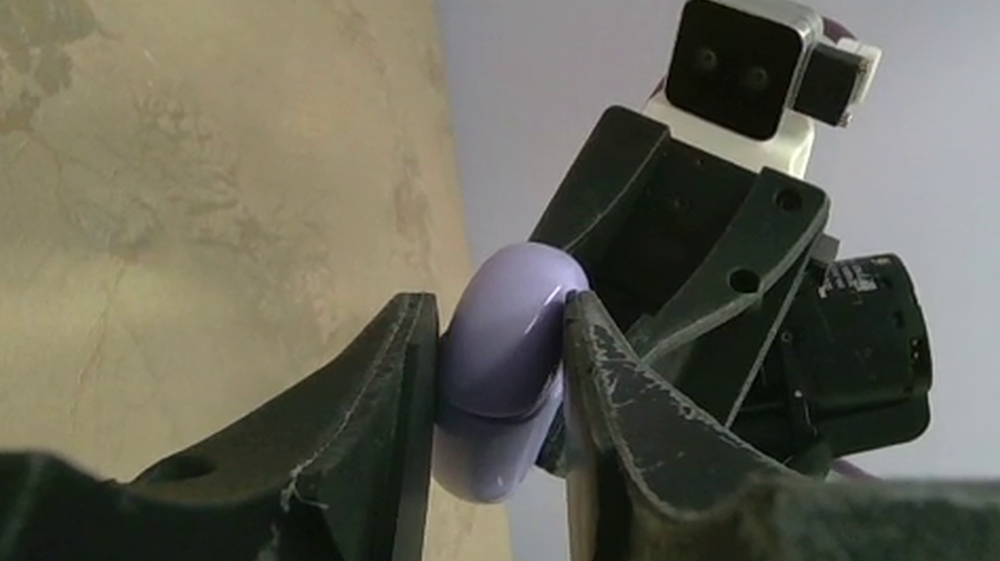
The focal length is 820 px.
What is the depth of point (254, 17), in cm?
43.3
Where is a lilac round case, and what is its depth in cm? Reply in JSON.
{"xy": [501, 391], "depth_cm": 14.0}
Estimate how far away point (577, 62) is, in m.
0.811
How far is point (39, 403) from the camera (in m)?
0.246
